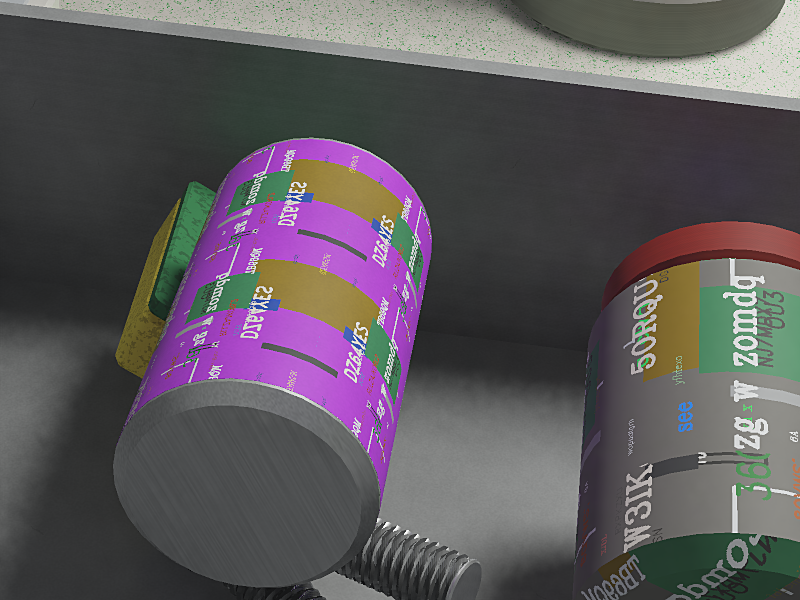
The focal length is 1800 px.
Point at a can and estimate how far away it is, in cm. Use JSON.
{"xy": [280, 369], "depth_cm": 42.6}
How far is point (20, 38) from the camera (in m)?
0.59
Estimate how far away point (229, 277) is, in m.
0.46
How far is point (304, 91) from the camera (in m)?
0.59
